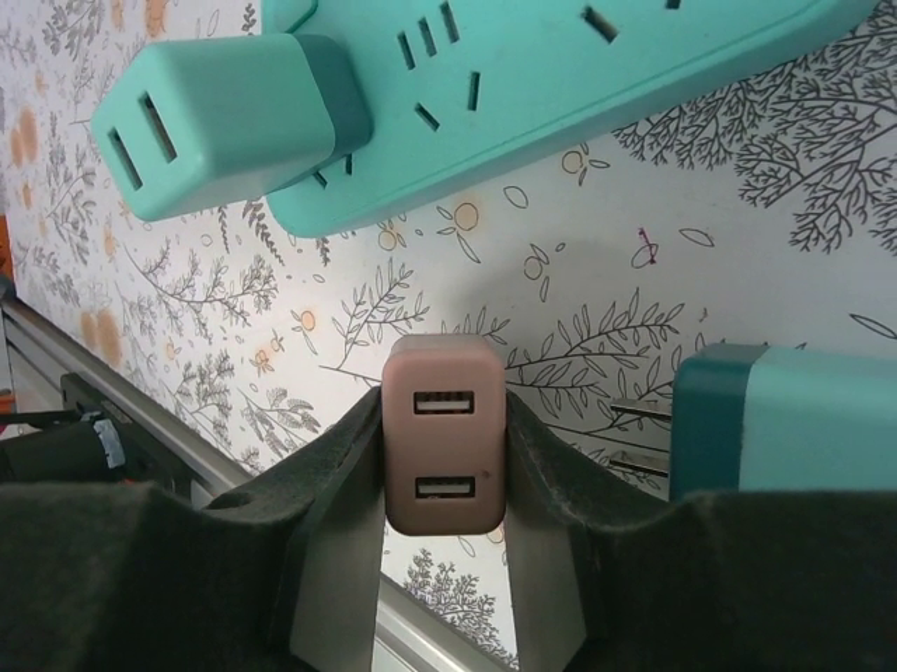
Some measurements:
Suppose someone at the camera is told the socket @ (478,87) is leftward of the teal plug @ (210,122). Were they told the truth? no
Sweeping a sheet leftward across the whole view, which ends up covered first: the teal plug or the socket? the socket
